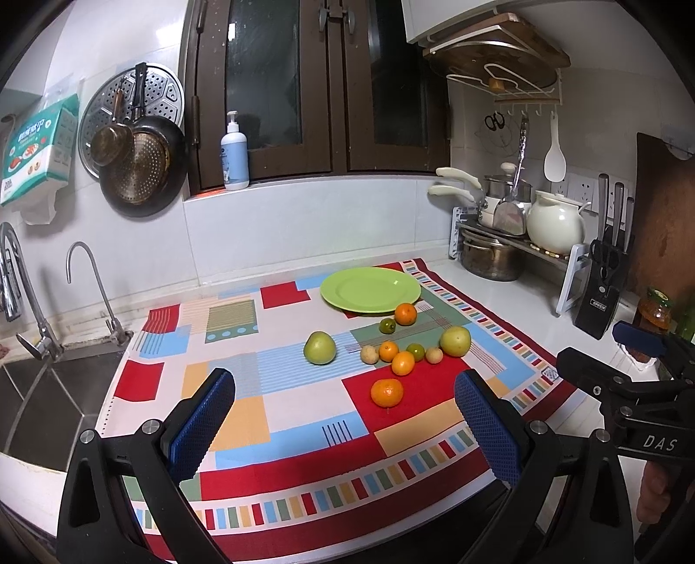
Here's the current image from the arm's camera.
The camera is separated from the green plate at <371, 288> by 61.7 centimeters.
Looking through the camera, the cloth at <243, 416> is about 30.4 centimeters away.
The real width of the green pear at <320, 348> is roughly 4.7 centimeters.
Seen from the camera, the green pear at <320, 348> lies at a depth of 37.7 centimeters.
